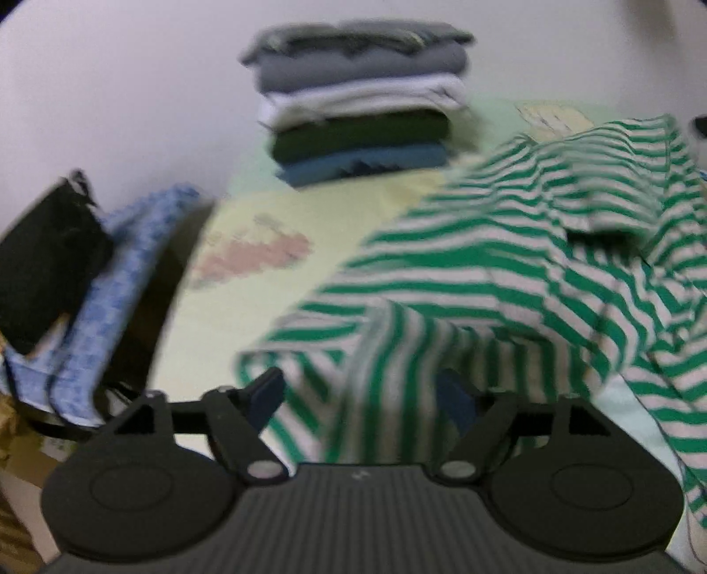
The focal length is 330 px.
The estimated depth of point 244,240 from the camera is thirty-three centimetres.
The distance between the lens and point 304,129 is thirty-one centimetres.
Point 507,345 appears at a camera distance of nineteen centimetres.
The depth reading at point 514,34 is forty-one centimetres.
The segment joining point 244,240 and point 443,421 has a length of twenty-seven centimetres.
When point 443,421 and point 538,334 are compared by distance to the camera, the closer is point 443,421.
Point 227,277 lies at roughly twenty-nine centimetres from the camera.
